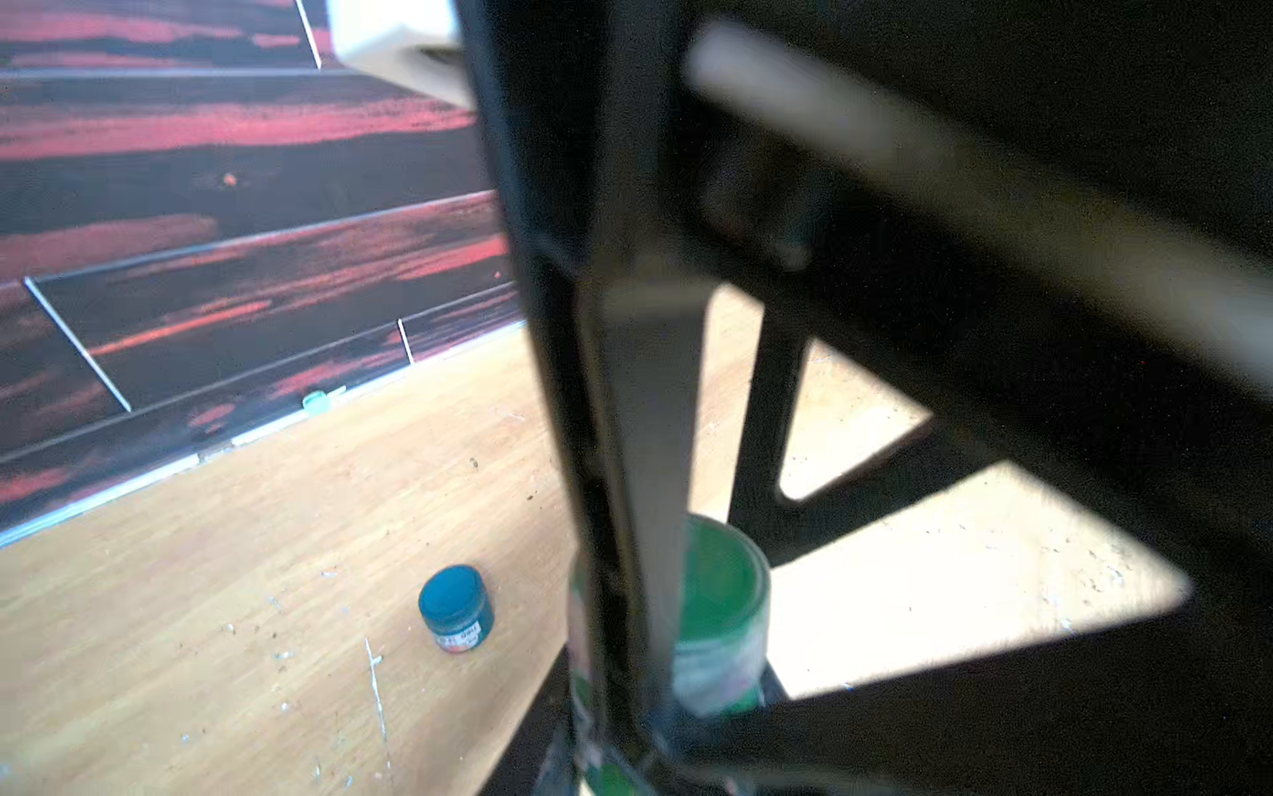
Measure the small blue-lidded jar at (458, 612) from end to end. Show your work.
True size ≈ 4.4 cm
Edges: (441, 570), (473, 648)
Size in the image = sqrt((473 - 441)^2 + (648 - 570)^2) = 84 px
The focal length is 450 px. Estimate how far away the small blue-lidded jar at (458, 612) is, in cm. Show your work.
Depth = focal length * true size / size in the image = 450 * 4.4 / 84 = 23.6 cm
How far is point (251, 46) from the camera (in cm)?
33.4
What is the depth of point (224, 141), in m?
0.34
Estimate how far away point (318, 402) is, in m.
0.46
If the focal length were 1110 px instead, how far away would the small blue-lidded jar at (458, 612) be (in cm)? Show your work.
Depth = focal length * true size / size in the image = 1110 * 4.4 / 84 = 58.1 cm
